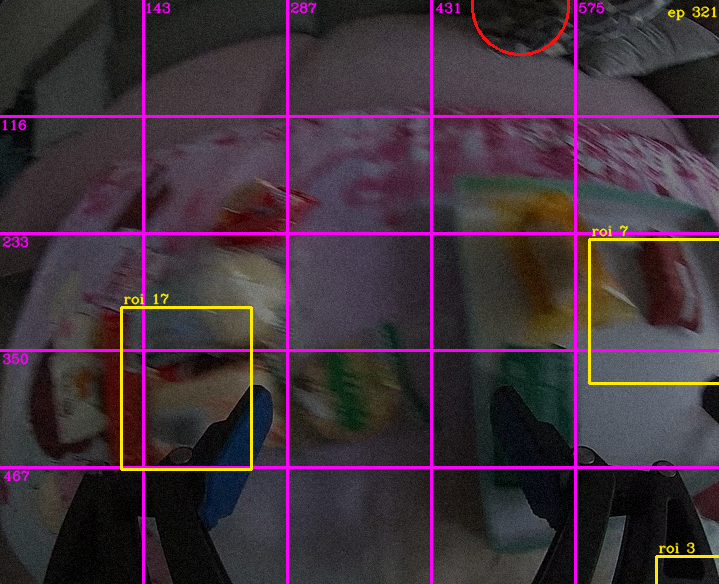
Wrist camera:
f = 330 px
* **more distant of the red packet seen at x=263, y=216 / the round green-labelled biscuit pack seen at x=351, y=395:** red packet
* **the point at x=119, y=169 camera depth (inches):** 15.7
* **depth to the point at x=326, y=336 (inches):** 8.2
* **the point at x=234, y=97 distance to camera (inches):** 18.8
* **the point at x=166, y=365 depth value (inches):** 7.0
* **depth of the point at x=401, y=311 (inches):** 8.2
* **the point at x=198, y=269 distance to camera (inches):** 7.2
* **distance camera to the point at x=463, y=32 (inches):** 18.1
